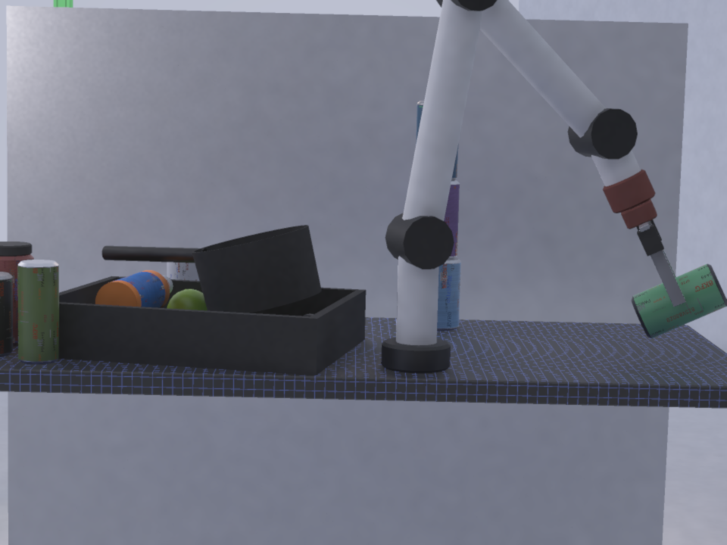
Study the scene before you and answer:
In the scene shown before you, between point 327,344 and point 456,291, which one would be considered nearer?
point 327,344

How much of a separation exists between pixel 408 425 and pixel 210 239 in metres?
0.475

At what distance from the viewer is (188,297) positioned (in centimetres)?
224.7

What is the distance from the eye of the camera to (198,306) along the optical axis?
224.4 cm

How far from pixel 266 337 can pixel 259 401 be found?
70.4cm

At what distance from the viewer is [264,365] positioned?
2012mm

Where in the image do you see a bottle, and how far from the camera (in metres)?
(137, 291), 2.086 metres

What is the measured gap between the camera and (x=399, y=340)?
205.6cm

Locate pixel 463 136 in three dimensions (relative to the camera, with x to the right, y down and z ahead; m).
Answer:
(0.171, -0.233, 2.640)

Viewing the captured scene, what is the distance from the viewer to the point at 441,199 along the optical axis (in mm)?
2029

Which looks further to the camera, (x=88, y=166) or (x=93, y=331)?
(x=88, y=166)

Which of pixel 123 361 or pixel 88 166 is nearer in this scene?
pixel 123 361

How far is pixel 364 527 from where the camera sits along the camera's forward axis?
2723 mm

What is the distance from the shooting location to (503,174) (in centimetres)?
264.9

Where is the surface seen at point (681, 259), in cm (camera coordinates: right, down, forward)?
(135.2, -5.6, 654.1)

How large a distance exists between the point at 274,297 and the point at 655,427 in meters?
0.899

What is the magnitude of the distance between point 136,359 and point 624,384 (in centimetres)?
64.4

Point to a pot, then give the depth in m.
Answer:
[243, 268], 2.108 m

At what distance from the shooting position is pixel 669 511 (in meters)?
3.851
